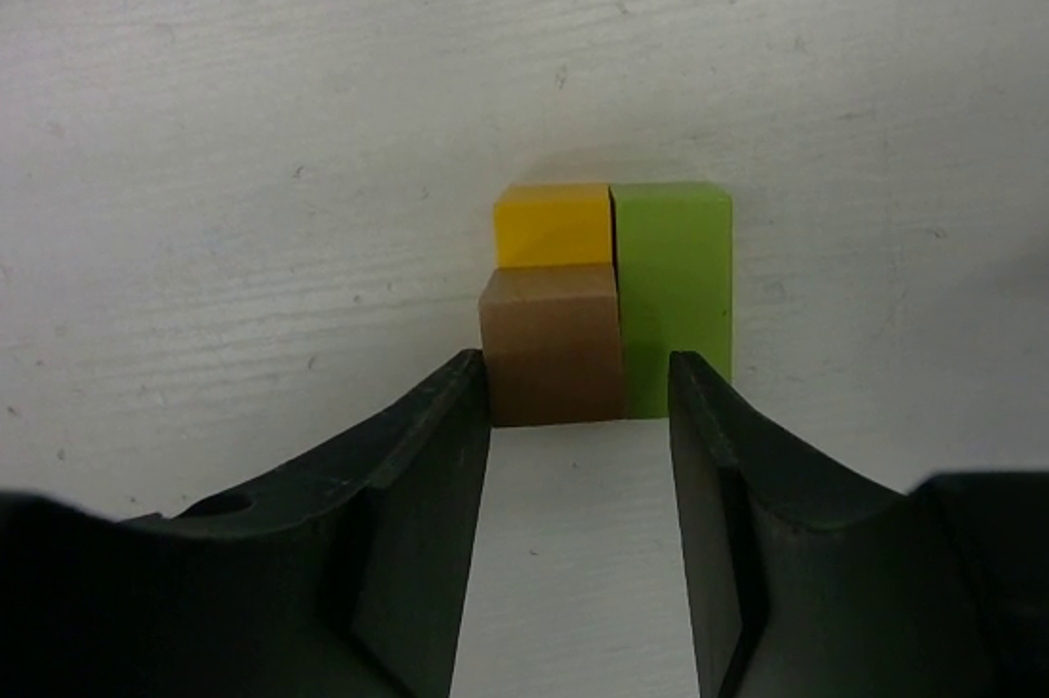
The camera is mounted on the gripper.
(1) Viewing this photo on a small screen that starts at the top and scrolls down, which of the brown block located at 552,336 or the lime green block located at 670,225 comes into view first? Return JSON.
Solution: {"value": "the lime green block"}
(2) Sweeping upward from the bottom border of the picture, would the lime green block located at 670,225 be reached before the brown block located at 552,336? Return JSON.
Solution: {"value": "no"}
